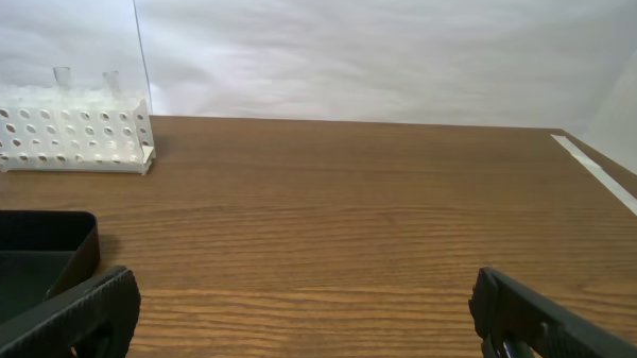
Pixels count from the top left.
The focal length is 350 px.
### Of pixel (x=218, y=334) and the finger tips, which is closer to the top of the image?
The finger tips are closer to the top edge than pixel (x=218, y=334).

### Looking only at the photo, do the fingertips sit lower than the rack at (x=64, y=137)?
Yes.

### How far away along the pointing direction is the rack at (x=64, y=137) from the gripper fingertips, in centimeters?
In the gripper's forward direction, the gap from the tips to the rack at (x=64, y=137) measures 29.0 cm.

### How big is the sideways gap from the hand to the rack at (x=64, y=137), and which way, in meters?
The side-to-side move that centers the gripper on the rack at (x=64, y=137) is 0.312 m to the left.

